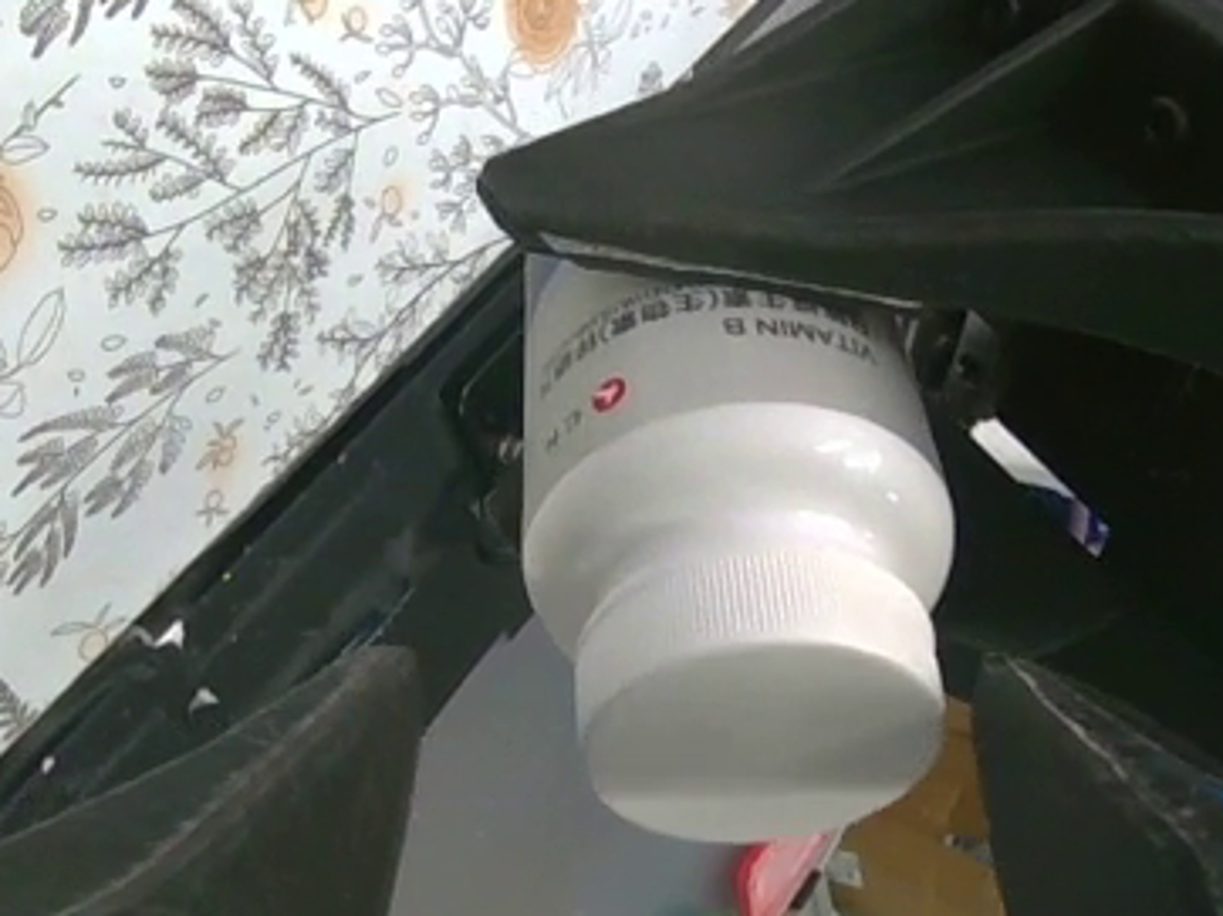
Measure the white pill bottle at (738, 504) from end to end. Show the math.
Physical size ≈ 6.2 cm
Edge pixels: (738, 288), (738, 839)
Size in the image = 839 - 288 = 551 px
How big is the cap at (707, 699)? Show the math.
Physical size ≈ 3.6 cm
Edge pixels: (578, 714), (937, 674)
Size in the image = √((937 - 578)² + (714 - 674)²) = 361 px
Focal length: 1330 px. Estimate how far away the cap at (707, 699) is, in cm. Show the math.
Distance from the camera = focal length × physical size / size in the image = 1330 × 3.6 / 361 = 13.3 cm
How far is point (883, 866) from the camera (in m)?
2.28
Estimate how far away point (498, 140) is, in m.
0.45
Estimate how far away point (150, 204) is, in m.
0.34
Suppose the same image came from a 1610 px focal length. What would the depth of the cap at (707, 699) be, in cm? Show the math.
Distance from the camera = focal length × physical size / size in the image = 1610 × 3.6 / 361 = 16.1 cm
